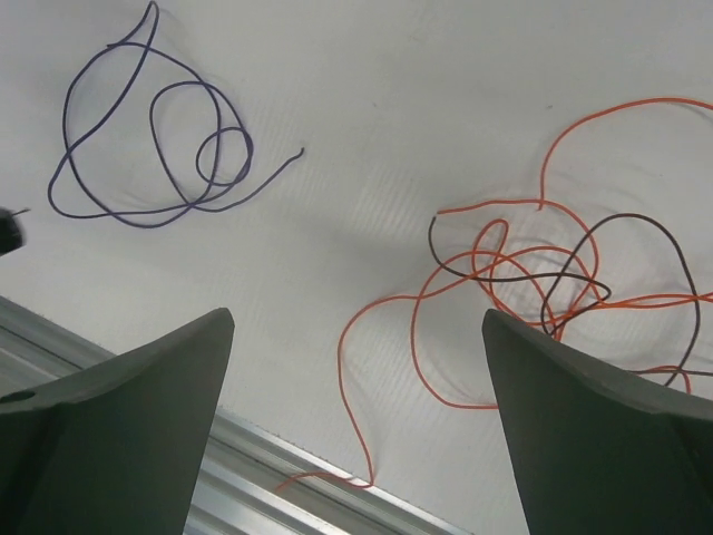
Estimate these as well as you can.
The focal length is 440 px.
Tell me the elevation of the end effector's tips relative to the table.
Approximately 12.9 cm
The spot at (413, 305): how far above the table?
Approximately 0.0 cm
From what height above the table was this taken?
Approximately 27.4 cm
